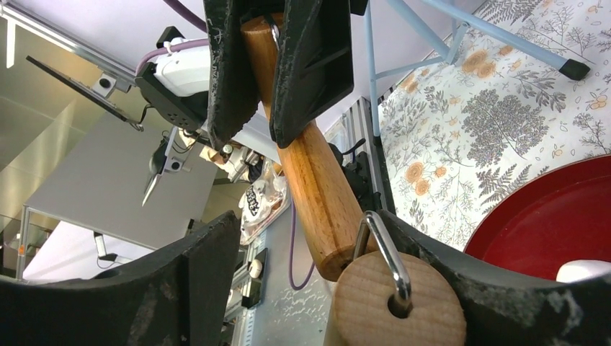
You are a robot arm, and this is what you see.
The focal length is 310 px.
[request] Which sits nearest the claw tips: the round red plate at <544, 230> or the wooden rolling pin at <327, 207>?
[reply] The wooden rolling pin.
